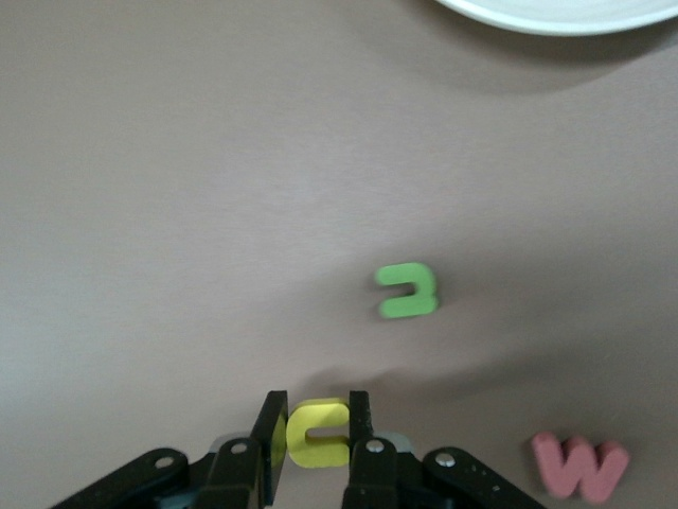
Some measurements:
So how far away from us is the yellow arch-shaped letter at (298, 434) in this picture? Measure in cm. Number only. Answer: 14.6
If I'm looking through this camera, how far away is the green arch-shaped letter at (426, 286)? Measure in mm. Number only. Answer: 178
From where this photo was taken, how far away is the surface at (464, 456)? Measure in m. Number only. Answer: 0.110
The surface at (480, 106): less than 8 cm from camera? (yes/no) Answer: no
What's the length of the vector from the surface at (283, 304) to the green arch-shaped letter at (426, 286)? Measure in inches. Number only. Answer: 2.6
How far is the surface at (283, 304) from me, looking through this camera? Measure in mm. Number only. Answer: 194
